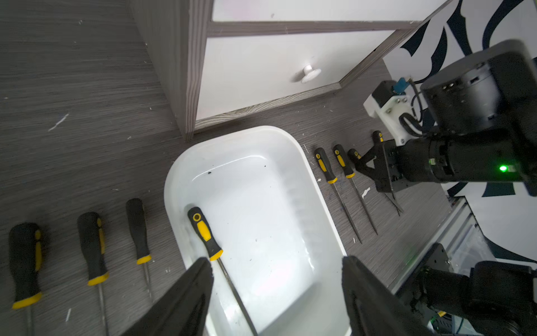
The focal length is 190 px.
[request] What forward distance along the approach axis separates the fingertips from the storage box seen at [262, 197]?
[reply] About 6.0 in, forward only.
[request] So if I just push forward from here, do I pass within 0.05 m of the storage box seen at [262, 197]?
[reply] No
